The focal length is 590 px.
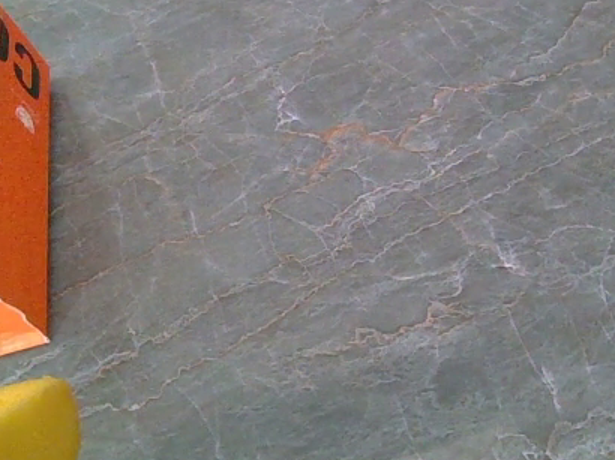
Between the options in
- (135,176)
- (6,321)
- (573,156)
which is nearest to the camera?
(6,321)

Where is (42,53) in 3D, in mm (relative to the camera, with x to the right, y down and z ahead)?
(-122, -82, 278)

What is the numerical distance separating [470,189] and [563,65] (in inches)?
3.11

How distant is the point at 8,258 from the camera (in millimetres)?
179

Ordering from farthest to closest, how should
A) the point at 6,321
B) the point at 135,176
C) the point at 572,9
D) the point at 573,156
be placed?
the point at 572,9, the point at 135,176, the point at 573,156, the point at 6,321

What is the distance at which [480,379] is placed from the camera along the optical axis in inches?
6.39

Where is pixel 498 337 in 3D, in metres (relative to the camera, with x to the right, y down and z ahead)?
(0.056, 0.031, 0.168)

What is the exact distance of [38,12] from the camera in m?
0.30

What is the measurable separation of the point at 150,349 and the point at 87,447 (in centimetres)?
3.0

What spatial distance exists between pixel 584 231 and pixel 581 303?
27mm

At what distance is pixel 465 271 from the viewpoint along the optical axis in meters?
0.18

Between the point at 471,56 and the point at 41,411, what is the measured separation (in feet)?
0.69

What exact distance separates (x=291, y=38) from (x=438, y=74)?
70 millimetres

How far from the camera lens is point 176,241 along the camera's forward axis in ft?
0.67

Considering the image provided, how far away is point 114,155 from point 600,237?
0.587 feet

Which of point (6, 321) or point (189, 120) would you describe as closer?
point (6, 321)

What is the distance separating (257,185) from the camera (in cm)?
21.4

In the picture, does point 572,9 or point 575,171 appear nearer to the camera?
point 575,171

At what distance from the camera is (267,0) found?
282 millimetres

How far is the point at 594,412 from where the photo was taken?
15.2cm

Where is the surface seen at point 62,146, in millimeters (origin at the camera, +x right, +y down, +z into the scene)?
(-96, -34, 240)

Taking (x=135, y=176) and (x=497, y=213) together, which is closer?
(x=497, y=213)

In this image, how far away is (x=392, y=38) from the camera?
25.3 centimetres
